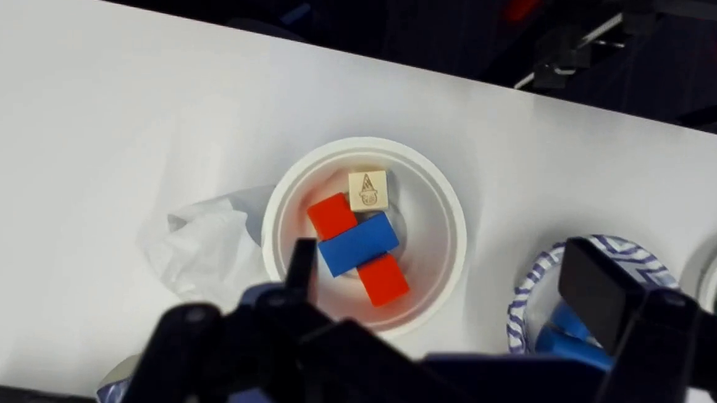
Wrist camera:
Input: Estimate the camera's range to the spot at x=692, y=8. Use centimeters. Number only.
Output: 26.8
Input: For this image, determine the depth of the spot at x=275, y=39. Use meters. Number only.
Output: 0.402
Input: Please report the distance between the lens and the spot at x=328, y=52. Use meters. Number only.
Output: 0.404
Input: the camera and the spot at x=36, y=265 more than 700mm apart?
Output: No
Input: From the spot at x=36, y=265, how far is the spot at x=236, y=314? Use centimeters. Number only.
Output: 37.2
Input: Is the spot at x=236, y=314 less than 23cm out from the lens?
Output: Yes
